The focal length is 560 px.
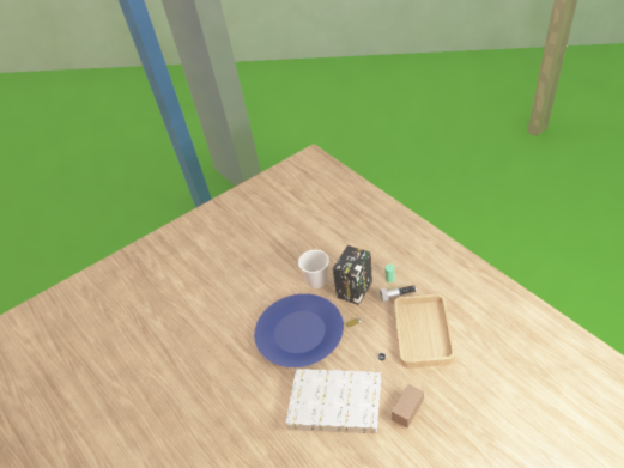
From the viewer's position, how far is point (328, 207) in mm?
1615

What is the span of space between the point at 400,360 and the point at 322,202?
579 mm

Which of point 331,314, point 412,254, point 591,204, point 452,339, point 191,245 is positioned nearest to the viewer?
point 452,339

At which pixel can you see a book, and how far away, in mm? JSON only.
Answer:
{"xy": [334, 401], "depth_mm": 1153}

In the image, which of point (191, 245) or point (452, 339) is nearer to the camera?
point (452, 339)

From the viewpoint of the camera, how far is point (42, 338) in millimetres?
1407

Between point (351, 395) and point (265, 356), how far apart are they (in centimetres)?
22.7

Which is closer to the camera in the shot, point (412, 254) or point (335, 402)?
point (335, 402)

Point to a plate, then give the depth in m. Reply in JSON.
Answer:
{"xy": [298, 330], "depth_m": 1.321}

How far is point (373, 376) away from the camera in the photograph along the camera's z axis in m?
1.181

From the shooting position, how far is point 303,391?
1179mm

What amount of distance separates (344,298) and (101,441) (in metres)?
0.596

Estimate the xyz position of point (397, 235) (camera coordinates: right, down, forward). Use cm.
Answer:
(23.4, 0.3, 150.7)

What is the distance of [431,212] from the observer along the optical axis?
7.897 feet

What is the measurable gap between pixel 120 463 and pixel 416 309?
70.6 centimetres

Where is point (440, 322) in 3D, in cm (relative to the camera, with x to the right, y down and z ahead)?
(30.4, 21.1, 128.5)

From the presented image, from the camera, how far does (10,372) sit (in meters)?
1.348

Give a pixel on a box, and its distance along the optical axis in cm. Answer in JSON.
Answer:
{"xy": [352, 274], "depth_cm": 127.8}

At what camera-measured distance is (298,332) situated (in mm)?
1318

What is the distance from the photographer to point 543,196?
2.396m

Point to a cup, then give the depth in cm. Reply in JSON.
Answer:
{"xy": [314, 265], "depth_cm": 142.6}
